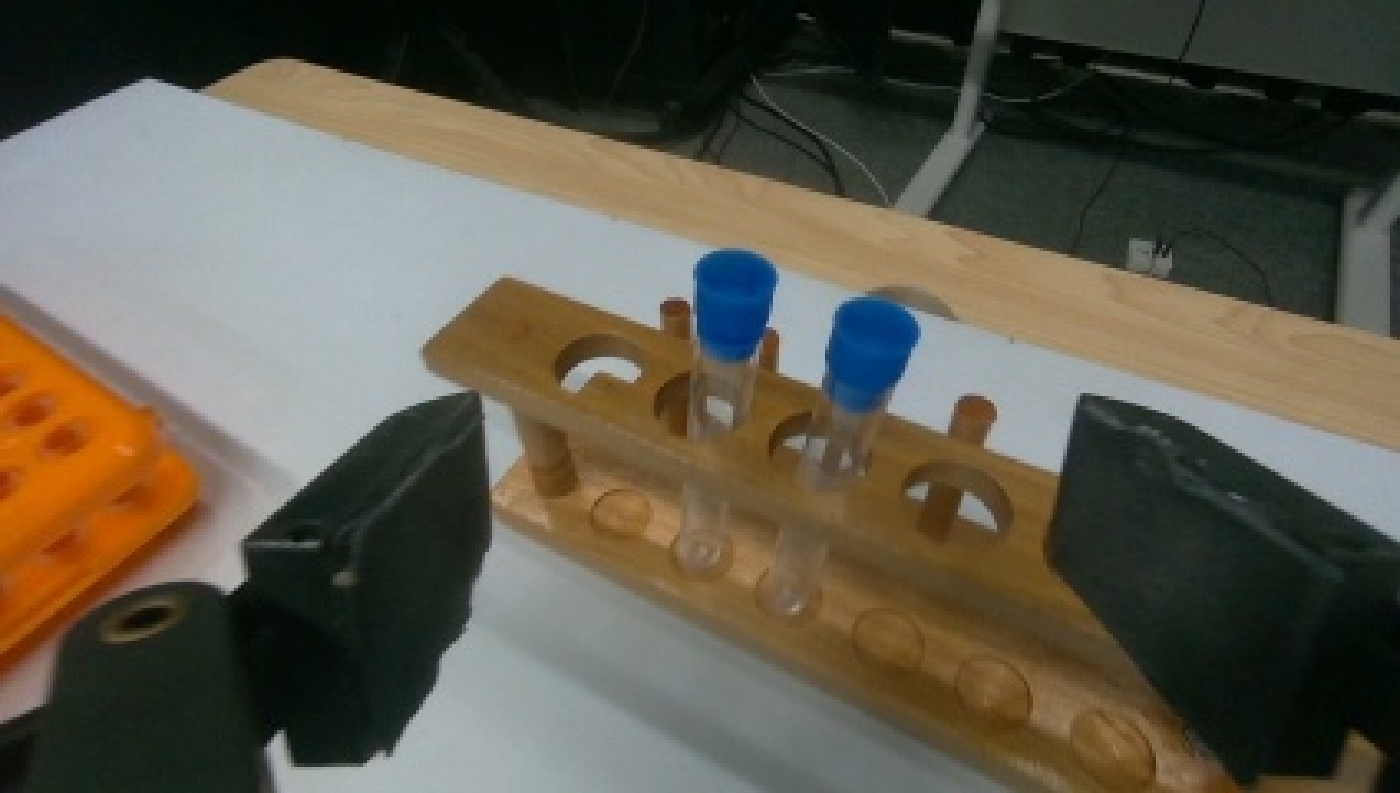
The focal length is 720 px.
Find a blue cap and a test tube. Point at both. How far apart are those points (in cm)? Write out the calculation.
Blue cap: pixel (737, 275), depth ≈ 14.1 cm
Test tube: pixel (873, 341), depth ≈ 13.2 cm
Offset across the image ≈ 2.8 cm
Depth offset = 14.1 - 13.2 = 0.9 cm
Total distance = √(offset across the image² + depth offset²) = √(2.8² + 0.9²) = 2.9 cm
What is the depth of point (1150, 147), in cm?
156.7
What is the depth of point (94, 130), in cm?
46.0
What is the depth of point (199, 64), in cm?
114.2
